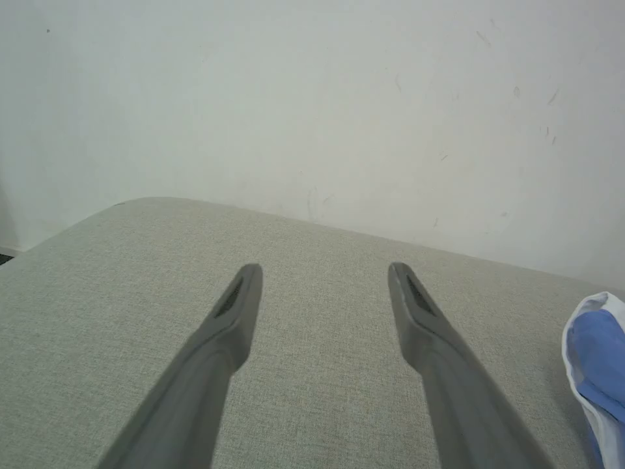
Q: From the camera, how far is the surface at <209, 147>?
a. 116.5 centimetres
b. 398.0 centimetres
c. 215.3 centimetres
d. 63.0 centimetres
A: d. 63.0 centimetres
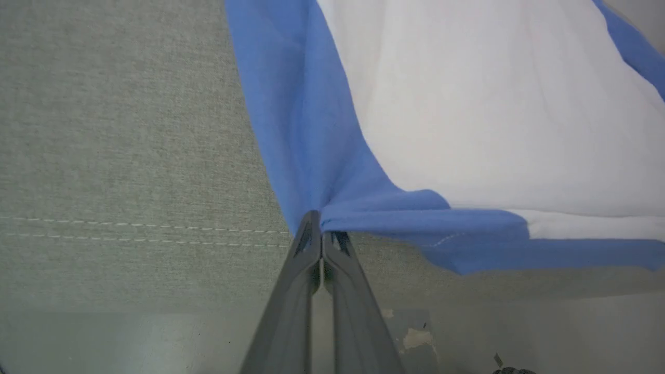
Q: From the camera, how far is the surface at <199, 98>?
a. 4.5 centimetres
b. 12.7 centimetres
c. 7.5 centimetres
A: b. 12.7 centimetres
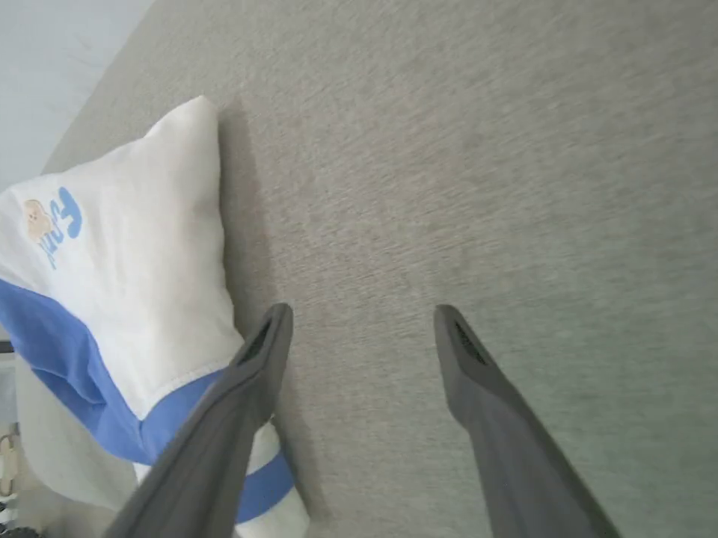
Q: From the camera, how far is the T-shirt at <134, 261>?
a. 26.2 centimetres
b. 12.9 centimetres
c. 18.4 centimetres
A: c. 18.4 centimetres
